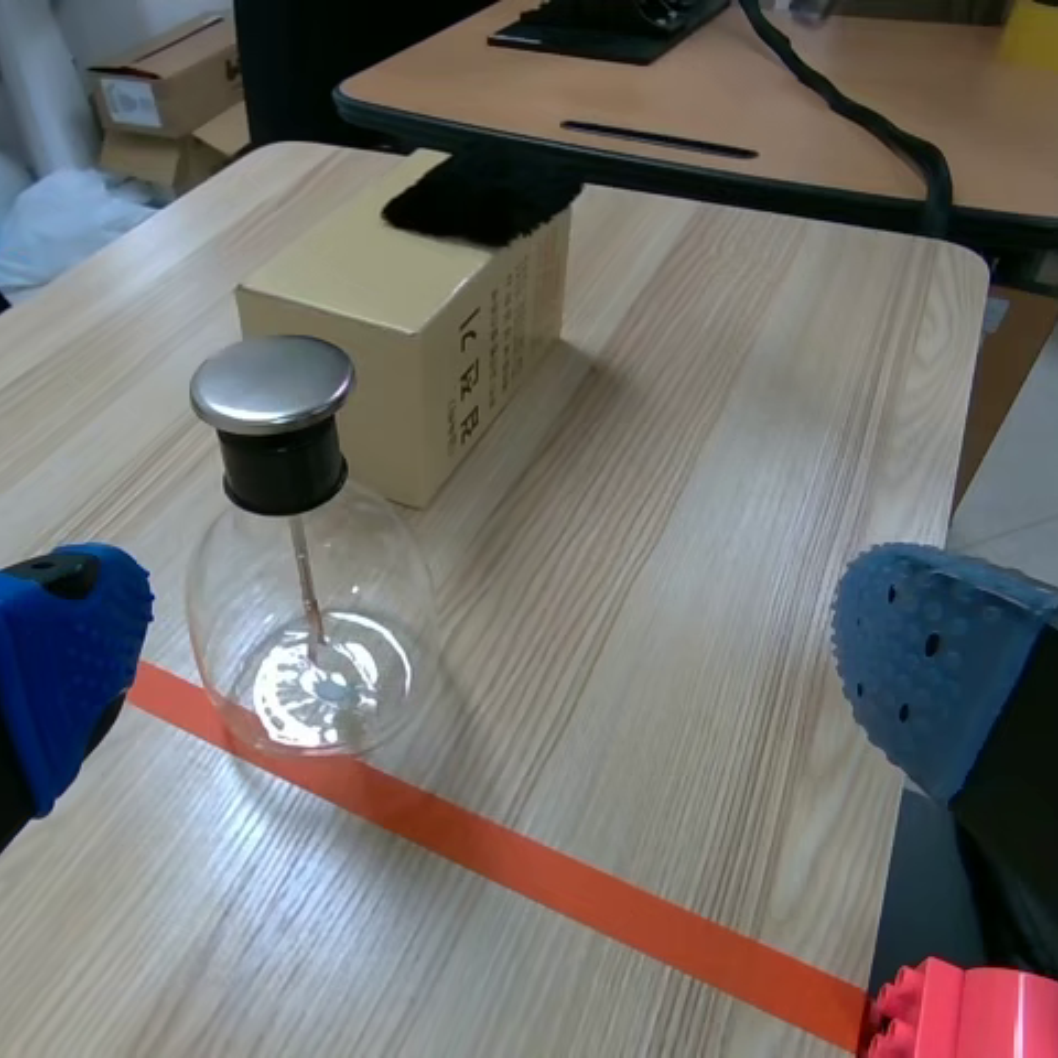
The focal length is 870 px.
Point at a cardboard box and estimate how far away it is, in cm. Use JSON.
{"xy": [446, 325], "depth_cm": 38.1}
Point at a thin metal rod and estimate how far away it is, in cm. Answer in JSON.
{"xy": [298, 530], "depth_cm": 27.9}
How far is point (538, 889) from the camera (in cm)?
30.0
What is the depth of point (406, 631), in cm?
32.0
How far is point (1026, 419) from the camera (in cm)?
154.8
